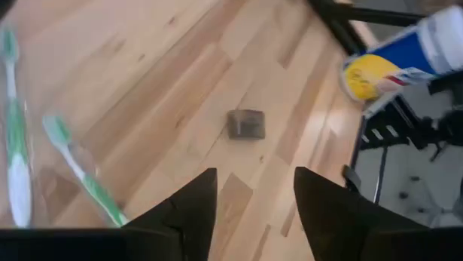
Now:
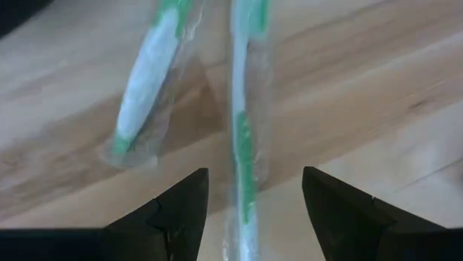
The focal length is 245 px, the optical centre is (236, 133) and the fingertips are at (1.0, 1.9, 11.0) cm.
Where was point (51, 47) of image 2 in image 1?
out of view
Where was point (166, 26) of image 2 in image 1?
[17, 161]
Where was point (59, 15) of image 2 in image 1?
out of view
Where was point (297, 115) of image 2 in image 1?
[118, 161]
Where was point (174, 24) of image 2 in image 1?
[21, 158]
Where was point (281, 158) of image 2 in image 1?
[124, 185]
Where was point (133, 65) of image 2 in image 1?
[9, 187]
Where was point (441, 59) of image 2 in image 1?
[175, 98]
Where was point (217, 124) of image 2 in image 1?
[76, 189]
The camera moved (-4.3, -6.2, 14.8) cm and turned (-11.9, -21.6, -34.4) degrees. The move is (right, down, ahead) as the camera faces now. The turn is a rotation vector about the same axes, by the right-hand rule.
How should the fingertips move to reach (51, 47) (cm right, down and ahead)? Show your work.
Same point in image 1: out of view, so can't triangulate
Depth ~ 10.6 cm
Right of the camera = (x - centre x) * depth / focal length = (51 - 236) * 10.6 / 245 = -8.0 cm
Down from the camera = (y - centre y) * depth / focal length = (47 - 133) * 10.6 / 245 = -3.7 cm
From the fingertips = (right, down, depth) - fingertips = (-8.0, -3.7, 10.6) - (1.0, 1.9, 11.0) = (-9.0, -5.6, -0.4) cm
Between the fingers? no
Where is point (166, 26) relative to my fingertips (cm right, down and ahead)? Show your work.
Same point in image 1: (17, 161)
Lens distortion: small
With the camera's turn undone = (17, 161) rotated by (11.9, 21.6, 34.4) degrees = (168, 29)
Shift in y = 29 - 26 = 3 px, too small to triangulate
Depth ~ 10.9 cm
Right of the camera = (x - centre x) * depth / focal length = (166 - 236) * 10.9 / 245 = -3.1 cm
Down from the camera = (y - centre y) * depth / focal length = (26 - 133) * 10.9 / 245 = -4.8 cm
From the fingertips = (right, down, depth) - fingertips = (-3.1, -4.8, 10.9) - (1.0, 1.9, 11.0) = (-4.1, -6.7, -0.1) cm
Between the fingers? no
